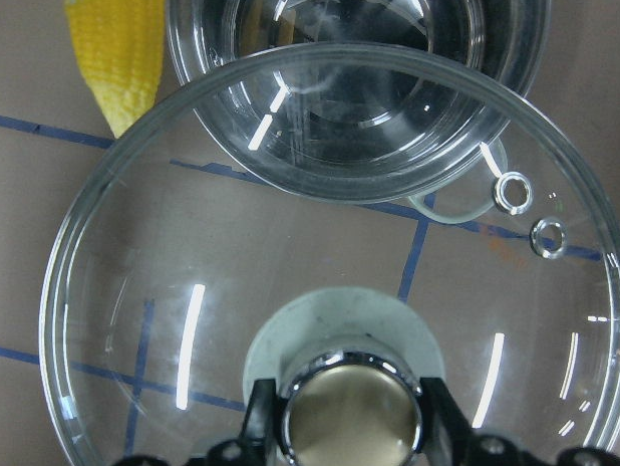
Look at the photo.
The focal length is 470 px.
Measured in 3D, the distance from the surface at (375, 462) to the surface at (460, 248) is 0.34 m.
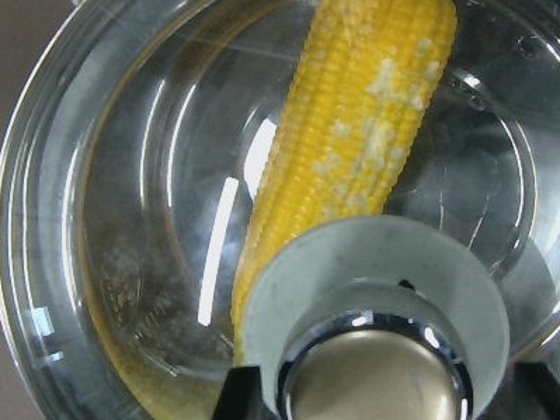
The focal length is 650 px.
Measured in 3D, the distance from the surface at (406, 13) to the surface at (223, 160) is 0.11 m.
